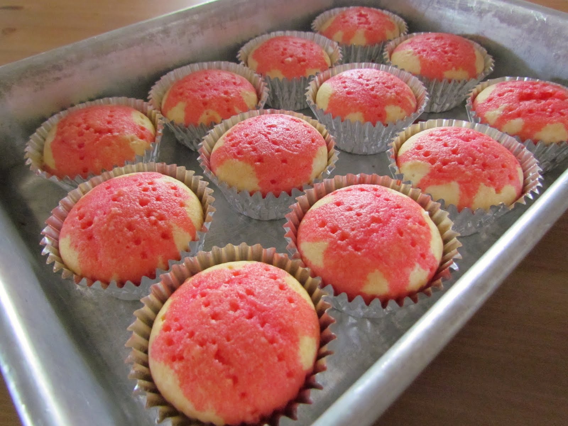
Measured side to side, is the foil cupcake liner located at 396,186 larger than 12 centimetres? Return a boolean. false
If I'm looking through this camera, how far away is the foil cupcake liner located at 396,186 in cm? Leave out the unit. 23.2
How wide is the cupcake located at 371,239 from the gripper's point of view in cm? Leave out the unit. 6.5
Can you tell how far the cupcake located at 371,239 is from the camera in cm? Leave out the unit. 20.1
